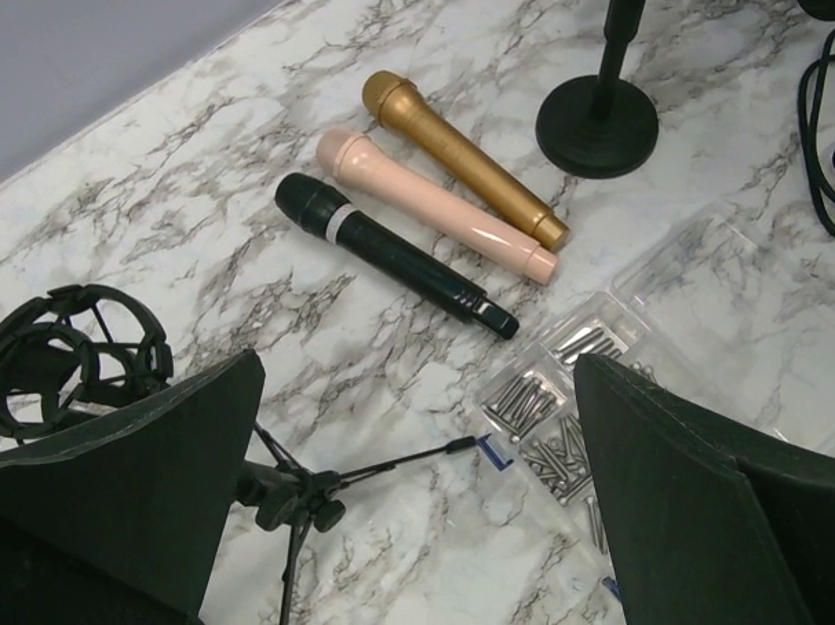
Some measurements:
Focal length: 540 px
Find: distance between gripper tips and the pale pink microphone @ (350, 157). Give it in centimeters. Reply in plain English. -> Distance from the fingertips to the pale pink microphone @ (350, 157): 35.4 centimetres.
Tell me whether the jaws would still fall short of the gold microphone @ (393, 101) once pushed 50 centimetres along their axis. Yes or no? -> no
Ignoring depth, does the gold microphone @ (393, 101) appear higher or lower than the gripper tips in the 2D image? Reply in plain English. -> In the 2D image, the gold microphone @ (393, 101) appears higher than the gripper tips.
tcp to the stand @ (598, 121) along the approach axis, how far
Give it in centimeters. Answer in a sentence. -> The forward distance from the fingertips along the gripper's pointing direction to the stand @ (598, 121) is 35.0 centimetres.
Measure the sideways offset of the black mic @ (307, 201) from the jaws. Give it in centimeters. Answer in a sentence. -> With respect to the gripper tips, the lateral displacement of the black mic is 10.8 centimetres to the left.
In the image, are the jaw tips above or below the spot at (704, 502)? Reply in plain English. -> The jaw tips appear above the spot at (704, 502) in the image.
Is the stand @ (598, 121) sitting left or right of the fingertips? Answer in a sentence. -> To grasp the stand @ (598, 121), the jaws have to slide right.
